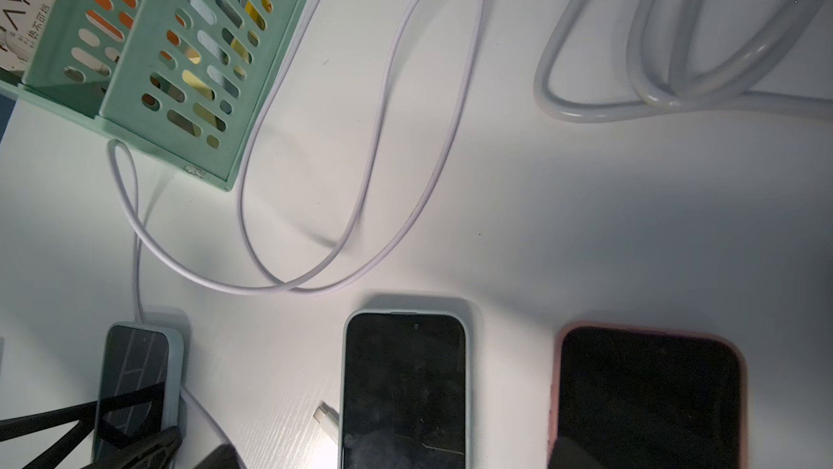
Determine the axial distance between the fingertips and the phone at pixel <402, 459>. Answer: Close to 55mm.
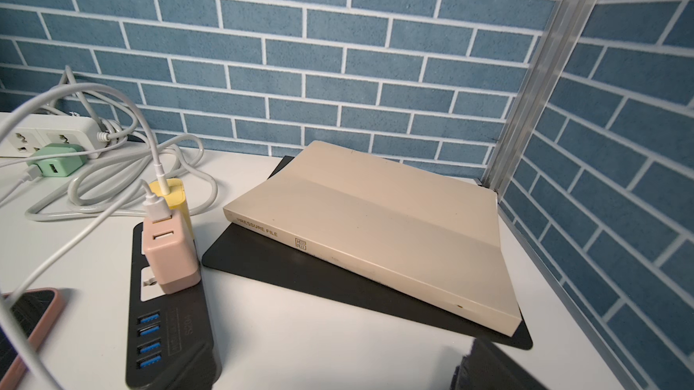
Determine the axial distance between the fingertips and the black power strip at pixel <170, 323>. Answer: Close to 66mm.
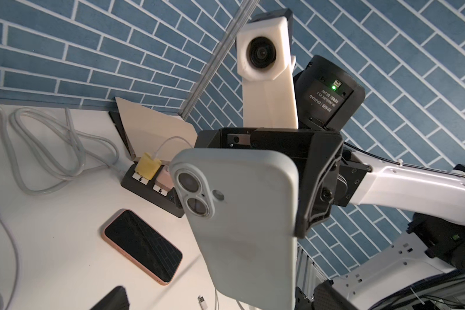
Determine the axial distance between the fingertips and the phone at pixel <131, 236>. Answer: Close to 217mm.
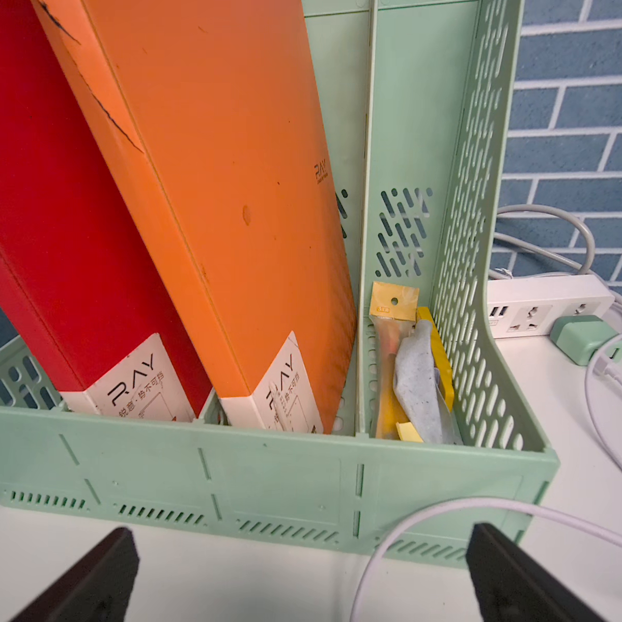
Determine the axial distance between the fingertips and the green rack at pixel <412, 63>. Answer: Close to 290mm.
